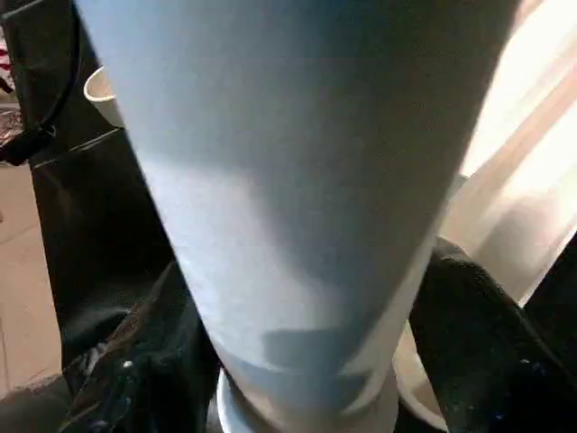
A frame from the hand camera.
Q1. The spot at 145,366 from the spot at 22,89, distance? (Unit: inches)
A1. 18 inches

